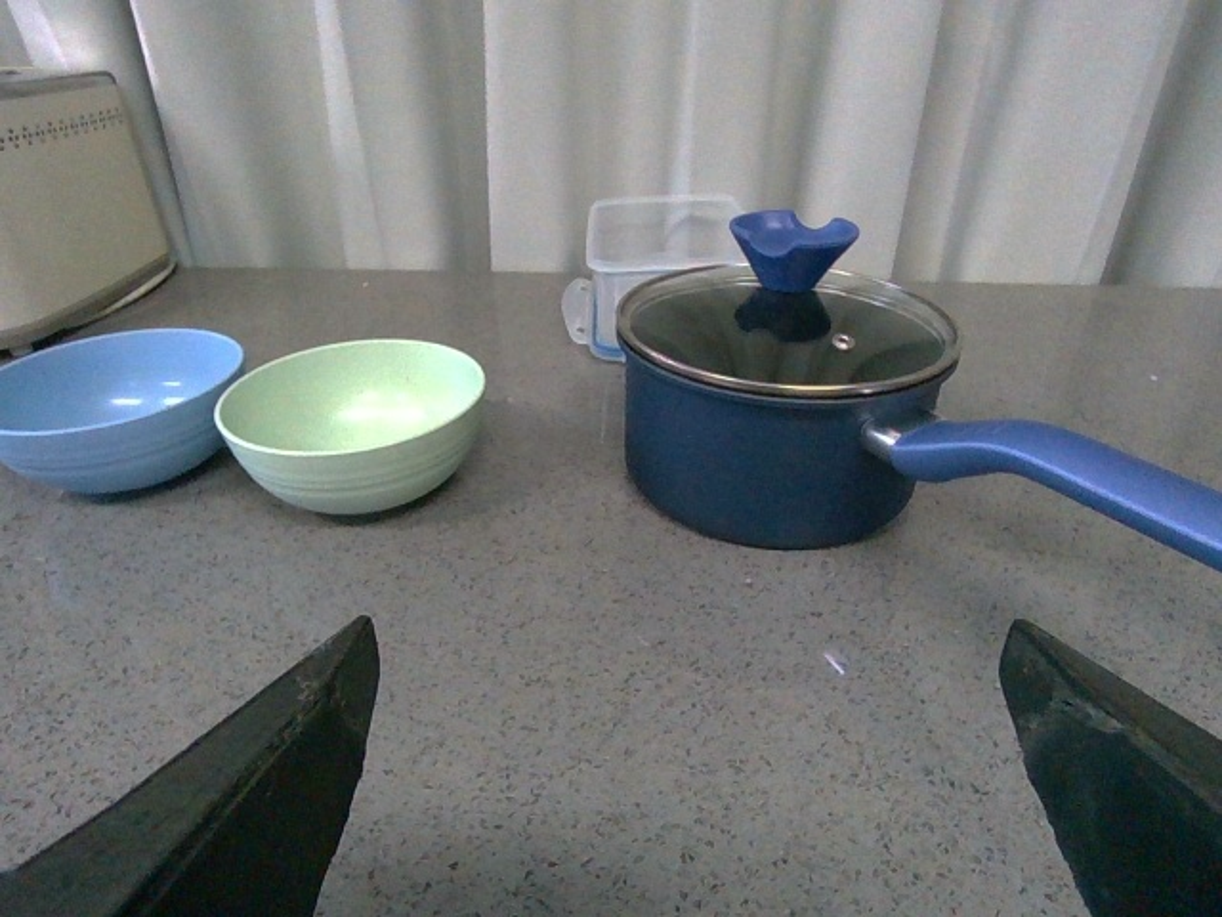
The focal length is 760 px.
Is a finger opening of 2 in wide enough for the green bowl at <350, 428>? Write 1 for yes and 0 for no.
0

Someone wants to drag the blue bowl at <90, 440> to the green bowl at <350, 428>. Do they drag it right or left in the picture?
Right

